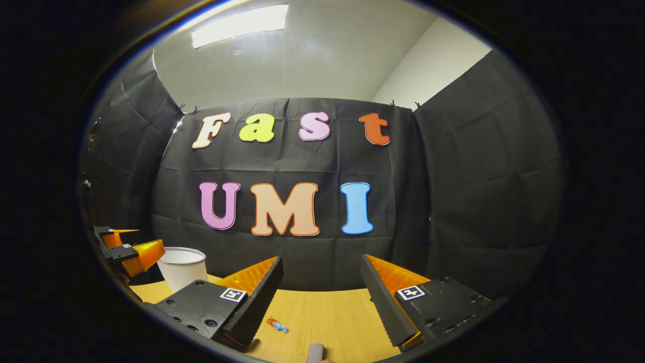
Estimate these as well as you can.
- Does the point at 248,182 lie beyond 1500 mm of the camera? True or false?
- False.
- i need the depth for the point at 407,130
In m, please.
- 0.882 m.
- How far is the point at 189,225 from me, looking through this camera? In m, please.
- 0.644 m.
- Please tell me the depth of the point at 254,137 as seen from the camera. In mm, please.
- 795 mm.
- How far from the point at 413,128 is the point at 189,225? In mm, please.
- 1532 mm.
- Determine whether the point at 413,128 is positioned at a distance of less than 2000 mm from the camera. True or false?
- True.
